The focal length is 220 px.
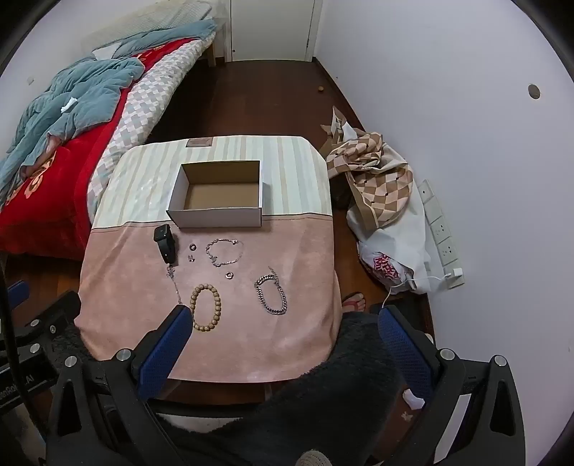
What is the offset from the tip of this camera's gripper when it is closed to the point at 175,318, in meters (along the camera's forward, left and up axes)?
(-0.039, 0.053, 0.001)

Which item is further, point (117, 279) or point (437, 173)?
point (437, 173)

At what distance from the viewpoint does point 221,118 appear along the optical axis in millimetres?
1268

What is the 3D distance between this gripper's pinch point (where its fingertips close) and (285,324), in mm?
272

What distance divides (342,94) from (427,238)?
1321mm

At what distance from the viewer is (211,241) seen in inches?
16.96

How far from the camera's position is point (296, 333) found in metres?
0.372

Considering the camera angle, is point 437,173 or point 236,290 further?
point 437,173

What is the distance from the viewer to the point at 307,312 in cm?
39.1

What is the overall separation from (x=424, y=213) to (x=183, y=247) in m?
0.887

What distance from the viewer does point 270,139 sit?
562mm

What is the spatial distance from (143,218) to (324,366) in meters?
0.480

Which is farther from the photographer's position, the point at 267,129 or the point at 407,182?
the point at 267,129

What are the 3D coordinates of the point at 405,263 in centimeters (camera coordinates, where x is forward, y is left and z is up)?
(70.6, -42.7, -7.2)

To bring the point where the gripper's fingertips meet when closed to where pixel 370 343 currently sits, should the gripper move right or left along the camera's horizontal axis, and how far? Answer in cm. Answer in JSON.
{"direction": "right", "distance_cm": 13.3}

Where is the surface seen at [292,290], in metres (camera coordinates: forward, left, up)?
(0.406, -0.013, -0.088)

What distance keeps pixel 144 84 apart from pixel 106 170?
21.76 inches

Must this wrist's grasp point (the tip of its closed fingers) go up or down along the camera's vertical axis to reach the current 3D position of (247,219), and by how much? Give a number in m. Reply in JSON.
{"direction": "up", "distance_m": 0.083}

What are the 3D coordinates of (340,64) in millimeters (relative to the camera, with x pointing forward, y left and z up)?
(1314, -442, 1448)

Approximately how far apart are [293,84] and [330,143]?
1.086 metres

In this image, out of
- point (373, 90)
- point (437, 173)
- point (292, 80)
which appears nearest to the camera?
point (437, 173)

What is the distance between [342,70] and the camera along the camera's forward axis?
4.246 feet

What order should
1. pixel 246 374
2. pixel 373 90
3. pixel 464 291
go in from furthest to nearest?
pixel 373 90 → pixel 464 291 → pixel 246 374

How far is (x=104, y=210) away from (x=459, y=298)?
1.168 meters

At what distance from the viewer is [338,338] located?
0.395 meters

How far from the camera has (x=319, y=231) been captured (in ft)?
1.515

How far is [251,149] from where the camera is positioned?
541mm
